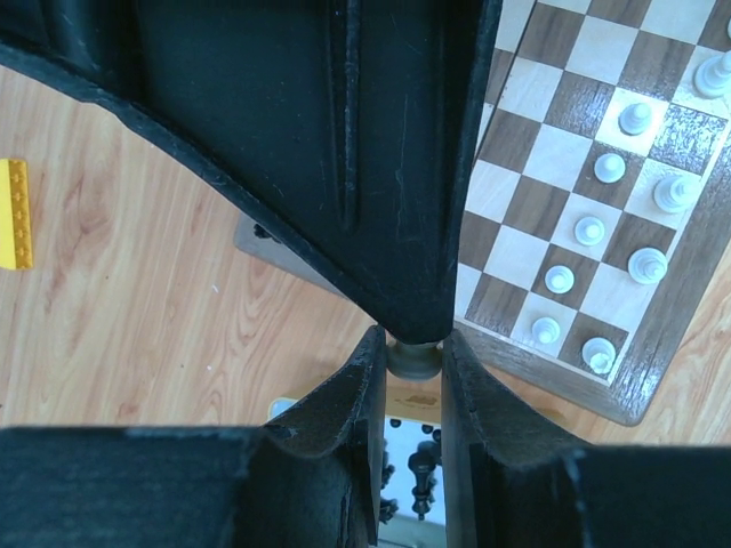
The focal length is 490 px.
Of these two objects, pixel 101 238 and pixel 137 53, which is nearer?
pixel 137 53

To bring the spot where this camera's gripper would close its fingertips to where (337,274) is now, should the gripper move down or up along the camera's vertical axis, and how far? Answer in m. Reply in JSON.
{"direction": "up", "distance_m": 0.019}

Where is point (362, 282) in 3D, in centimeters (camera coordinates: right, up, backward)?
(0.0, -0.2, -10.5)

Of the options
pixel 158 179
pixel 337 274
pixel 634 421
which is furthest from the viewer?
pixel 158 179

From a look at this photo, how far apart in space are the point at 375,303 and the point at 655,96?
9.10 inches

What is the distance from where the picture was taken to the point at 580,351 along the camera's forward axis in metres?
0.272

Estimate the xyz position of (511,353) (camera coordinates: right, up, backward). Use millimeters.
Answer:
(88, -48, -288)

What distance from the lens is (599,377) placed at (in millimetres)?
269

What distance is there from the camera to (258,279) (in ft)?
1.262

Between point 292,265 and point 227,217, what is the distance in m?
0.083

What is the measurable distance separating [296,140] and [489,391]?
5.9 centimetres

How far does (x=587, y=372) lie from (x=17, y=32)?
279 mm

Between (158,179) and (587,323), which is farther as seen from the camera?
(158,179)

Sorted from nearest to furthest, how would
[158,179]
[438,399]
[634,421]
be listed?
[634,421] < [438,399] < [158,179]

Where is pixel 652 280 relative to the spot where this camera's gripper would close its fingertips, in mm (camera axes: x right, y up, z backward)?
(139, 16, -101)

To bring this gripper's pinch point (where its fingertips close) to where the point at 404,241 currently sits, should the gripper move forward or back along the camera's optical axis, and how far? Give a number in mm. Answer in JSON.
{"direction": "back", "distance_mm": 46}

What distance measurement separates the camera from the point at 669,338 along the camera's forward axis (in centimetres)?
25.4

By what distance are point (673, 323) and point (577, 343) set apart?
2.05 inches

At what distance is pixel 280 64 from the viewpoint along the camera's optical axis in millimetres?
86

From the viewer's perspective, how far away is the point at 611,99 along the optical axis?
257 millimetres

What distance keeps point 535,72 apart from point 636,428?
0.726 feet

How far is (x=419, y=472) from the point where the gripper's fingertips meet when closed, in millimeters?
217

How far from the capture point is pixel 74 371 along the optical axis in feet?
1.534

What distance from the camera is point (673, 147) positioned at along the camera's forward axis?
0.246 meters

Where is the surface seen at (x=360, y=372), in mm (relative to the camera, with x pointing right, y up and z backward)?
(-1, -21, -104)

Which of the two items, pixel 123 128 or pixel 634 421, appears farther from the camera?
pixel 123 128

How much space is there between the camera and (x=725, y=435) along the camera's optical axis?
0.266m
